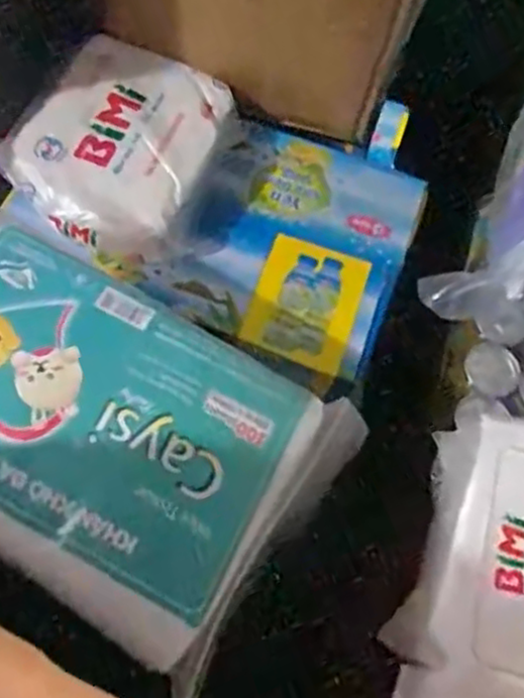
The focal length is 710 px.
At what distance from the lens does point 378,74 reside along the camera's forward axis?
0.649 metres

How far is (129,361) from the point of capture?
0.501 m

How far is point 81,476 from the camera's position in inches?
18.65

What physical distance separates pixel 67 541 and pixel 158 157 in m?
0.351

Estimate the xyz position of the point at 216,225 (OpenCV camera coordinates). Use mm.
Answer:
(-47, -127, 699)

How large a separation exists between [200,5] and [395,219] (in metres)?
0.282

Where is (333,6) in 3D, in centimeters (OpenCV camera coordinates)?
(6.0, -28.9, 56.2)

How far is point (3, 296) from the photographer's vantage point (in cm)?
51.3

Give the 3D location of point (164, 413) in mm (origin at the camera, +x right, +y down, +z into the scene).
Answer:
(-68, 41, 492)

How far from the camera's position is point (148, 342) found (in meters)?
0.509

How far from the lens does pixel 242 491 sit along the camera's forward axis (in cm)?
48.2

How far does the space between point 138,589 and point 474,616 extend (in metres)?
0.214

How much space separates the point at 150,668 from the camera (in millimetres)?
466

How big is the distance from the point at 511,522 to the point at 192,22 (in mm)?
497

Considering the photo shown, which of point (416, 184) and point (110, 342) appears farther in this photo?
point (416, 184)

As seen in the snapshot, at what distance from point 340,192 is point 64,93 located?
0.291 meters

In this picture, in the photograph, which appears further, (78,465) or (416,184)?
(416,184)

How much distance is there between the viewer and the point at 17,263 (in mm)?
518

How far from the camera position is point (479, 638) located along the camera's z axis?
48.1 cm

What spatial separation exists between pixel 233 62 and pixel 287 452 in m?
0.383
